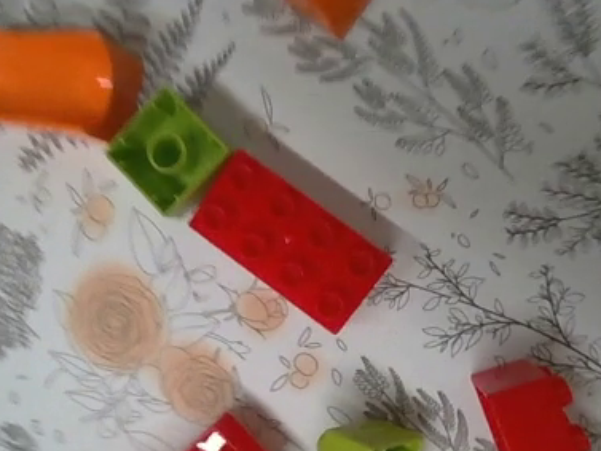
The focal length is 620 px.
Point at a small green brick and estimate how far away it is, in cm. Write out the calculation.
Pixel: (166, 150)
Edge pixels: (135, 115), (202, 189)
Apparent span = √((202 - 135)² + (189 - 115)²) = 100 px
True span ≈ 3.4 cm
Depth = focal length × true span / apparent span = 620 × 3.4 / 100 = 21.1 cm
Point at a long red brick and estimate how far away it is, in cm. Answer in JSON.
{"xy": [290, 238], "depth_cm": 20.6}
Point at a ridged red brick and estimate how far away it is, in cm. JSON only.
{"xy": [546, 445], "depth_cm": 18.5}
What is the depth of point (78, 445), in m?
0.25
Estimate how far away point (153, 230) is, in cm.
23.6
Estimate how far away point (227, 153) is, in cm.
20.4
